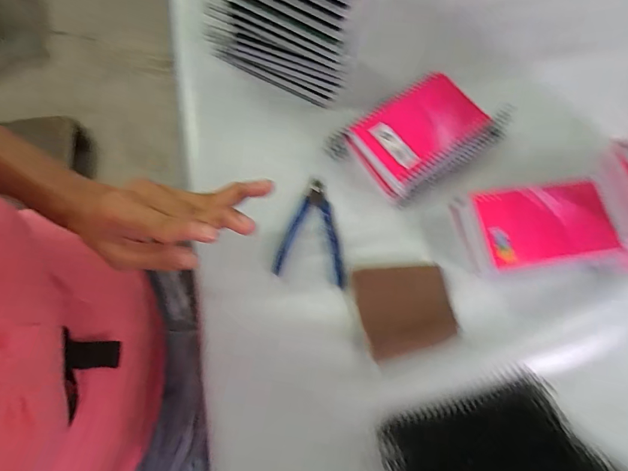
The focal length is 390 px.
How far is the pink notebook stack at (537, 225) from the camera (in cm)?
39.8
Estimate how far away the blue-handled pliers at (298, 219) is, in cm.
40.9
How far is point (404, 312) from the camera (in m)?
0.38
